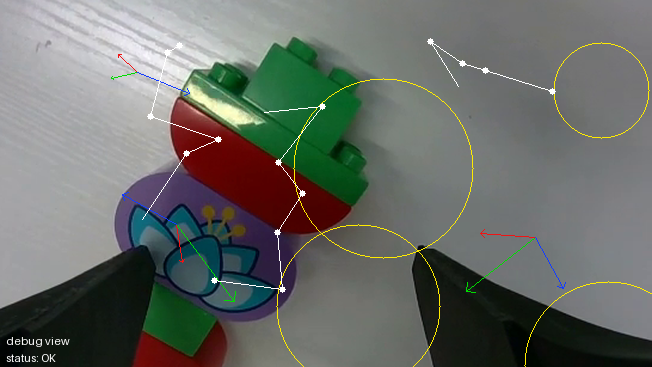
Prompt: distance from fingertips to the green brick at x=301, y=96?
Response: About 2.0 in straight-line.

